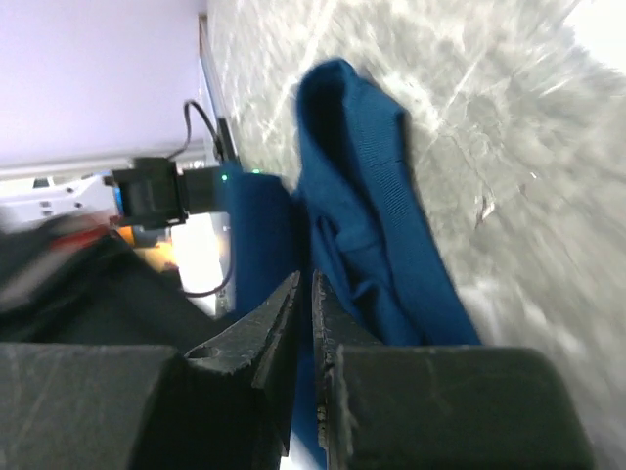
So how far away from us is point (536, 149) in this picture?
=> approximately 96mm
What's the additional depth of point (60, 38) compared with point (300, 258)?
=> approximately 339mm
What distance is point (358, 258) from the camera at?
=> approximately 180mm
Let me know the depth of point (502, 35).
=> approximately 100mm
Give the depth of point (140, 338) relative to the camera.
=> approximately 161mm
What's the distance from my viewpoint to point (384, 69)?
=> approximately 153mm
